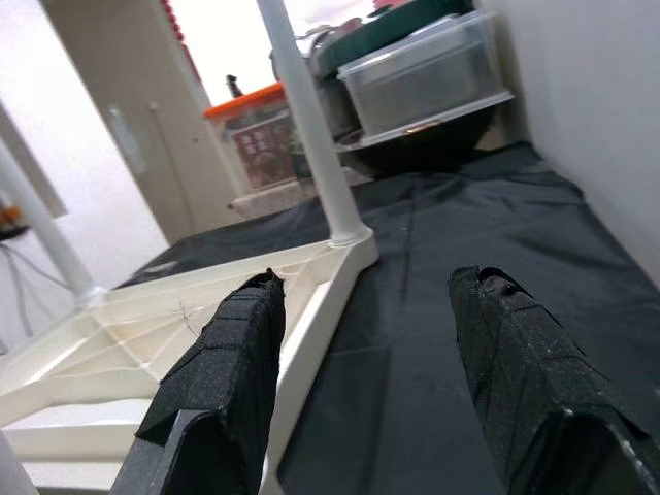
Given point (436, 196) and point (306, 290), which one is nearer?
point (306, 290)

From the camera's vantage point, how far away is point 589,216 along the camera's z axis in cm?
39.5

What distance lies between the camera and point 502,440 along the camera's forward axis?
74 millimetres

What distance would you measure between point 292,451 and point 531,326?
22.2cm

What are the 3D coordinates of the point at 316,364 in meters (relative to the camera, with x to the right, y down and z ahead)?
(-0.006, 0.095, 0.321)

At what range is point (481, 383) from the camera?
8.4 centimetres

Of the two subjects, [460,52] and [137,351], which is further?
[460,52]

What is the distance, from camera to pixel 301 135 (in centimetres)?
49.6

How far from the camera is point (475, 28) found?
0.665 m

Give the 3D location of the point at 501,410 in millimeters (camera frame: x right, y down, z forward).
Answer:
(32, 31, 75)

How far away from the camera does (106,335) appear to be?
531 millimetres

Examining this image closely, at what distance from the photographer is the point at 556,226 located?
1.326 ft

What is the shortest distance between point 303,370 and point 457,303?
0.226m

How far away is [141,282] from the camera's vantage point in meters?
0.756

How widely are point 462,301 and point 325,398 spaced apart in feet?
0.722

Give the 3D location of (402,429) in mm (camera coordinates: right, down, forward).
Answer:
(46, 110, 241)

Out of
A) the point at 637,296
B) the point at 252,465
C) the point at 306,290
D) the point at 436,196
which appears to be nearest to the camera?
the point at 252,465

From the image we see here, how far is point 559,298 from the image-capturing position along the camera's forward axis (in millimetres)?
302

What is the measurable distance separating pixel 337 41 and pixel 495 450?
80.7cm

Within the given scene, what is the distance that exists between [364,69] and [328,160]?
1.024 feet

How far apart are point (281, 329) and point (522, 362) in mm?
52

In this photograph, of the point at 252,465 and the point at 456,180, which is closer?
the point at 252,465

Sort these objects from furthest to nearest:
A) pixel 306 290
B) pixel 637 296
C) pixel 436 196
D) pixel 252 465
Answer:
pixel 436 196 → pixel 306 290 → pixel 637 296 → pixel 252 465
